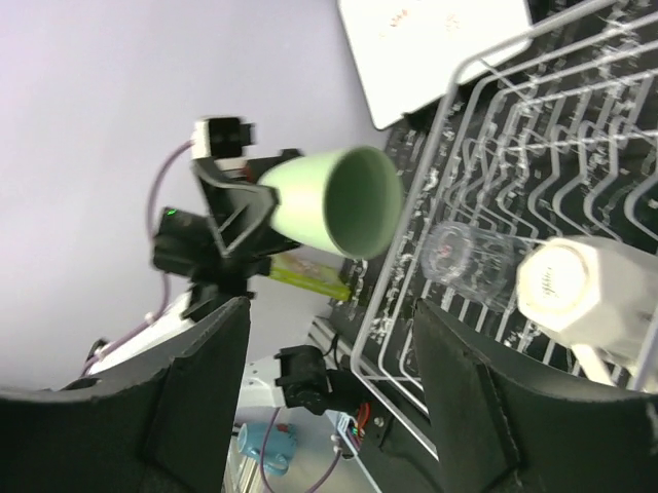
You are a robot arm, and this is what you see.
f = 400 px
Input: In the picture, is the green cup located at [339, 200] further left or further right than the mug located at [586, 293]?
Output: Left
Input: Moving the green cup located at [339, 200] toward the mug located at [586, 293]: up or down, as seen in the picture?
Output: Down
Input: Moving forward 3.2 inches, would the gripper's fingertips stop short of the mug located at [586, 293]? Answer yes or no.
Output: No
